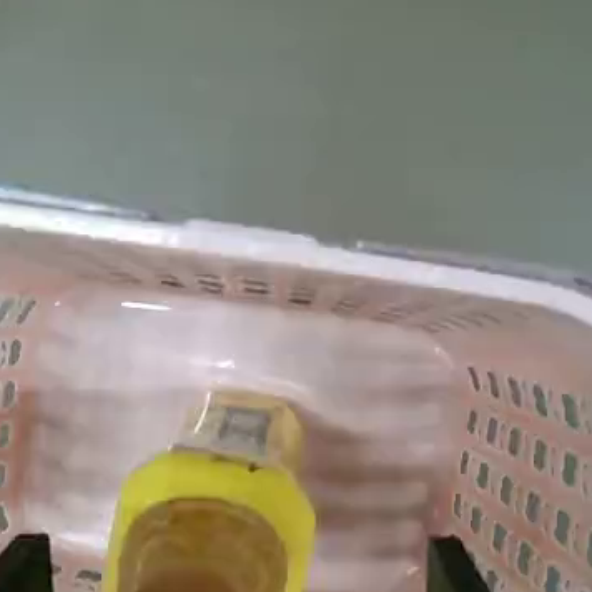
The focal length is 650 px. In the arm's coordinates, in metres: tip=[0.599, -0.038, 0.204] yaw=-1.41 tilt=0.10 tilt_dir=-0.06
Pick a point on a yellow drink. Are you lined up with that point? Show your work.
Yellow drink: at (210, 552)
Spot straight below the gripper: (246, 519)
Offset right in the picture ≈ -0.009 m
Offset up in the picture ≈ -0.005 m
Picture right, in the arm's axes = (cos(yaw), sin(yaw)) = (cos(-1.41), sin(-1.41)) = (0.160, -0.987)
Picture up, in the arm's axes = (-sin(yaw), cos(yaw)) = (0.987, 0.160)
Move = offset right × picture right + offset up × picture up = -0.009 × (0.160, -0.987) + (-0.005) × (0.987, 0.160) = (-0.006, 0.008) m
New position = tip + move = (0.599, -0.038) + (-0.006, 0.008) = (0.593, -0.030) m
Distance to move = √((-0.006)² + 0.008²) = 0.010 m
Lined up (within 0.02 m)? 0.010 < 0.02, so yes
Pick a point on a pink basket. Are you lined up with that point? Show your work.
Pink basket: at (574, 429)
Spot straight below the gripper: (246, 519)
Offset right in the picture ≈ 0.118 m
Offset up in the picture ≈ 0.013 m
Picture right, in the arm's axes = (cos(yaw), sin(yaw)) = (cos(-1.41), sin(-1.41)) = (0.160, -0.987)
Picture up, in the arm's axes = (-sin(yaw), cos(yaw)) = (0.987, 0.160)
Move = offset right × picture right + offset up × picture up = 0.118 × (0.160, -0.987) + 0.013 × (0.987, 0.160) = (0.032, -0.114) m
New position = tip + move = (0.599, -0.038) + (0.032, -0.114) = (0.631, -0.152) m
Distance to move = √(0.032² + (-0.114)²) = 0.118 m
Lined up (within 0.02 m)? 0.118 ≥ 0.02, so no
